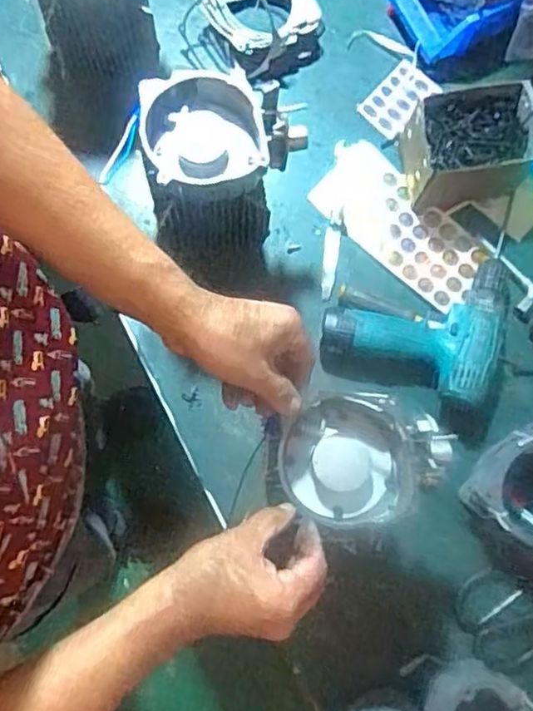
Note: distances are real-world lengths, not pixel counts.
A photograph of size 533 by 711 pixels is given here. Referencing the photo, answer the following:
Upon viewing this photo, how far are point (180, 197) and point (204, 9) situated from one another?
1.147 feet

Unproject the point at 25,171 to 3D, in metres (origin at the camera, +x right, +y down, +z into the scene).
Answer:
(-0.153, -0.115, 0.398)

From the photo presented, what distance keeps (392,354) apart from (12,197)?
1.556ft

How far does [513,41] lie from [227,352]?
1.991ft

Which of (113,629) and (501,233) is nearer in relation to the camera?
(113,629)

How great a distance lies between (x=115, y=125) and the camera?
811 millimetres

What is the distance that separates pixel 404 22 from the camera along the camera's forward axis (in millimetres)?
871

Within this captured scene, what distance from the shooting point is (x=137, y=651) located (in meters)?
0.439

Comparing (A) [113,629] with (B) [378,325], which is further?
(B) [378,325]

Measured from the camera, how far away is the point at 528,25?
80.6 centimetres

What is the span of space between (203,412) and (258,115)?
0.337 m

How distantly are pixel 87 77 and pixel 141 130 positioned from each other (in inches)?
8.00

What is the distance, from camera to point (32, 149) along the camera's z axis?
15.75 inches

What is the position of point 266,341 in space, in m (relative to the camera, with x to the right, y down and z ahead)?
(-0.002, -0.011, 0.492)

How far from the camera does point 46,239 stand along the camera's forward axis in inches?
16.80

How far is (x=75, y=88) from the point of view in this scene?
76.7 cm

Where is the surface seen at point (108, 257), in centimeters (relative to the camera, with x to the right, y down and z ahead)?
(-11.0, -6.7, 43.9)

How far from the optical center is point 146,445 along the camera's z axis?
137.7 centimetres

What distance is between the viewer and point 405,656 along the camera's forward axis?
727mm

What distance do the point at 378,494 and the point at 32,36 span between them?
75.7cm
